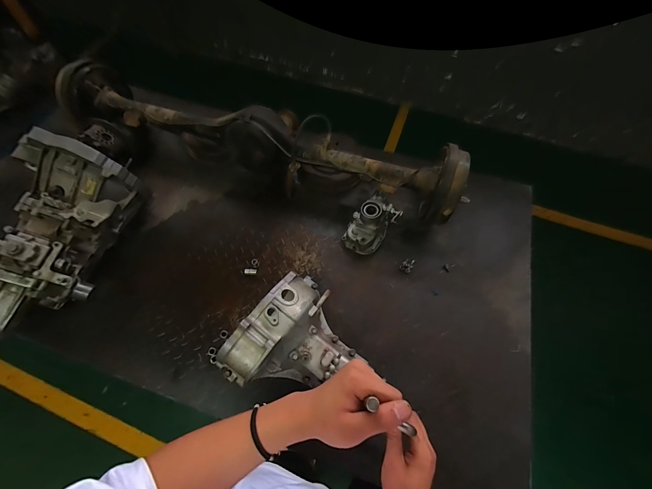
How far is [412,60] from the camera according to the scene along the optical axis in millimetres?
2074

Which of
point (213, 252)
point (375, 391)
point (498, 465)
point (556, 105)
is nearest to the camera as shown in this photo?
point (375, 391)

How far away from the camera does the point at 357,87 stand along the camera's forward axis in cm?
241.5

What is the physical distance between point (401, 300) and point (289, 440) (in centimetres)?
64.0

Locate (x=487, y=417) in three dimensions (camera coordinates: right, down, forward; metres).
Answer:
(0.425, 0.456, 0.753)

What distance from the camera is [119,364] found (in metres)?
0.807

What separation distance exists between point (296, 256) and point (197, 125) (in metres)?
0.586

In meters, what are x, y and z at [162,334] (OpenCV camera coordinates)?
(-0.488, 0.269, 0.852)

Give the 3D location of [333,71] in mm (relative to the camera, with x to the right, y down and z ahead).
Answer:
(64, -1434, 2367)

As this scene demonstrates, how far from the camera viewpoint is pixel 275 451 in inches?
12.79

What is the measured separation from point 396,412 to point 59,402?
179.7 cm

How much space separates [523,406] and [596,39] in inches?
85.07

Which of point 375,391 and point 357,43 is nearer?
point 375,391

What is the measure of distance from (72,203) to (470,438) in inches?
48.87

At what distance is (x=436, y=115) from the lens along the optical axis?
2286 mm

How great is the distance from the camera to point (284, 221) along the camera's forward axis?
3.415 ft

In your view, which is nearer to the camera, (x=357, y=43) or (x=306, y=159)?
(x=306, y=159)

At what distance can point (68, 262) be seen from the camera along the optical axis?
743 mm

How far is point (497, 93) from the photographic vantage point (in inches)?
81.64

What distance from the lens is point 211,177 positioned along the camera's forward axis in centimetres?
111.7

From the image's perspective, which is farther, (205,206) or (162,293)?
(205,206)

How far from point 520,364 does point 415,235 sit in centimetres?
48.3

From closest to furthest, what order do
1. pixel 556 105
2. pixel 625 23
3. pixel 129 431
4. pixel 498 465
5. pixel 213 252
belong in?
pixel 498 465
pixel 213 252
pixel 129 431
pixel 625 23
pixel 556 105
